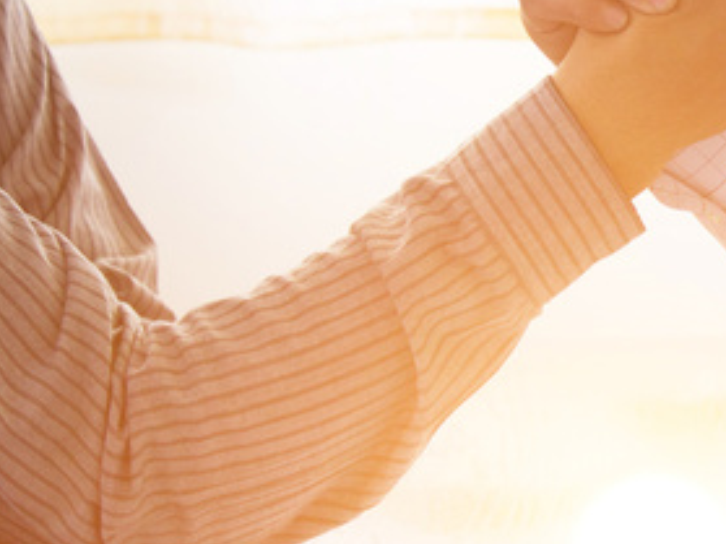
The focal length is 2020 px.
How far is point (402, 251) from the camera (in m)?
0.796
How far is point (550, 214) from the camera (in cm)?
79.8
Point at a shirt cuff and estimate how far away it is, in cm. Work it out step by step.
Location: (545, 193)
Edges: (506, 110), (584, 272)
Span in the image = √((584 − 506)² + (272 − 110)²) = 180 px
Physical span ≈ 7.1 cm
Distance = focal length × physical span / span in the image = 2020 × 7.1 / 180 = 79.7 cm
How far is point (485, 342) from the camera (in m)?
0.810
